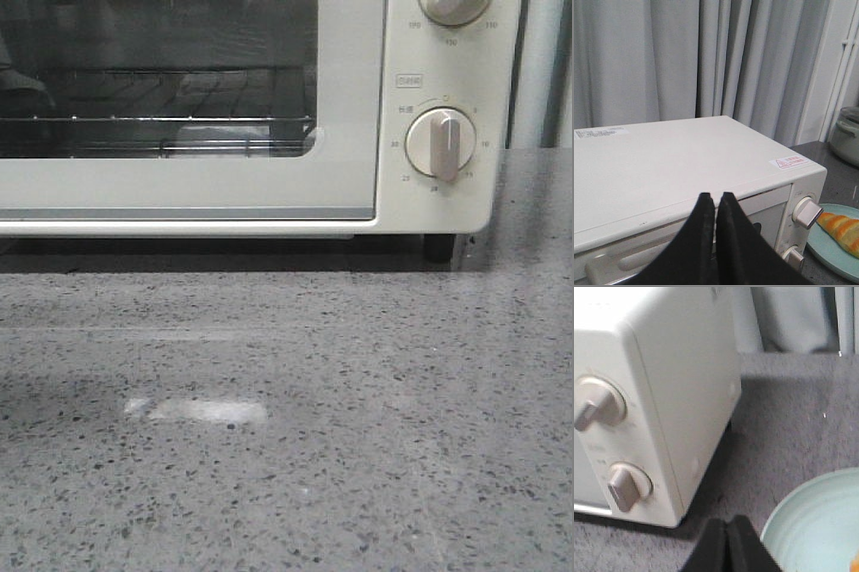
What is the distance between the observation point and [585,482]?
353 millimetres

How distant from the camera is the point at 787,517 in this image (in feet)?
1.15

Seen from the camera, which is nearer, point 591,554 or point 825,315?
point 591,554

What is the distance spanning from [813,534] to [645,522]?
14.3 cm

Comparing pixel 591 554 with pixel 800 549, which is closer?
pixel 800 549

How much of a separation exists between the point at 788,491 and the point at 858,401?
0.556 ft

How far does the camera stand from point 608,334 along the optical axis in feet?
0.81

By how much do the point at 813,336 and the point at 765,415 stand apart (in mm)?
189

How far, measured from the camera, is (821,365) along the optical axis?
57.5 cm

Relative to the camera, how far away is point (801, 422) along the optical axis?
48.3cm

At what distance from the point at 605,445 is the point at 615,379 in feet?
0.21

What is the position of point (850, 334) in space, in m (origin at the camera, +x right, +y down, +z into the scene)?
(0.187, -0.132, 0.578)

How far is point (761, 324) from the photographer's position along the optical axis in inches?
25.41

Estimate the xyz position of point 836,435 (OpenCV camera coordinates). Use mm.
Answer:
(133, 7, 455)

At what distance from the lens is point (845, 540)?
34.2 cm

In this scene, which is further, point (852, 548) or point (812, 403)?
point (812, 403)

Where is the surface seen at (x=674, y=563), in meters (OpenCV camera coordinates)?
(-0.036, 0.114, 0.354)

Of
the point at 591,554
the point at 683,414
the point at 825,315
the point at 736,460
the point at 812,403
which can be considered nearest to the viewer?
the point at 683,414

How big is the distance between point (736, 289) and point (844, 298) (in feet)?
0.49

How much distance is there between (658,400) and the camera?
0.29 meters

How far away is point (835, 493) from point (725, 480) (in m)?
0.11

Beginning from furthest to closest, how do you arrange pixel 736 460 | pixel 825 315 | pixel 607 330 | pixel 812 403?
pixel 825 315
pixel 812 403
pixel 736 460
pixel 607 330

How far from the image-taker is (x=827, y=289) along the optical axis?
0.58 metres
